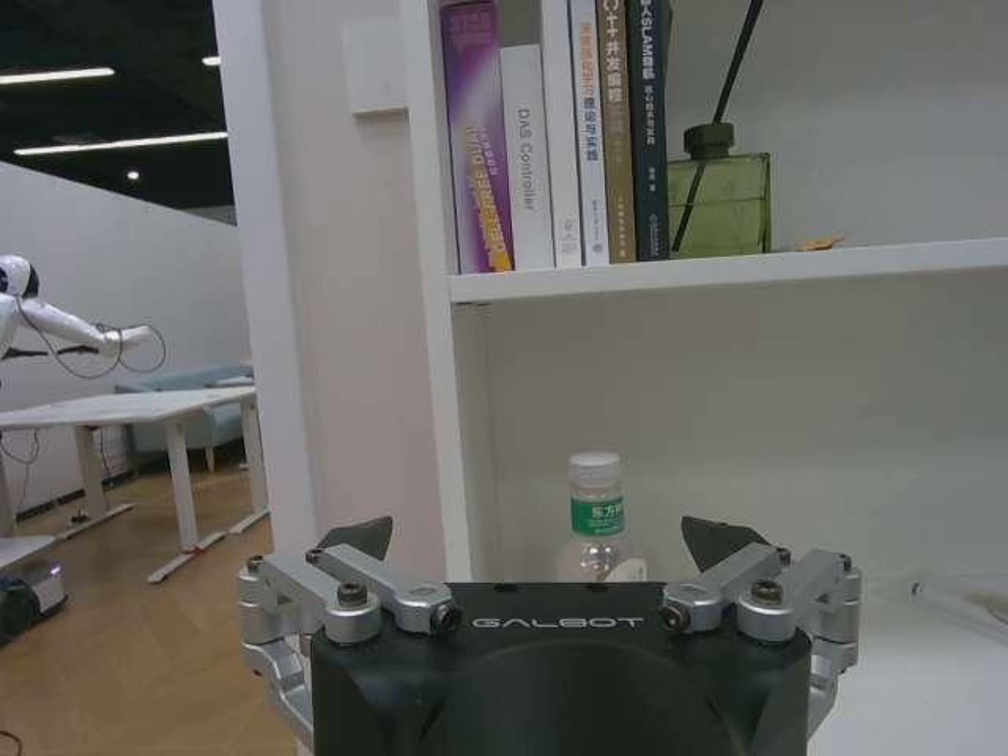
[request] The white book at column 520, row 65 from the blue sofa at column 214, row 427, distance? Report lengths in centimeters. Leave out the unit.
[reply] 468.6
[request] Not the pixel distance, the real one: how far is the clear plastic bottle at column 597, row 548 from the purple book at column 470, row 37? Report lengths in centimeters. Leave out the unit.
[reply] 39.6
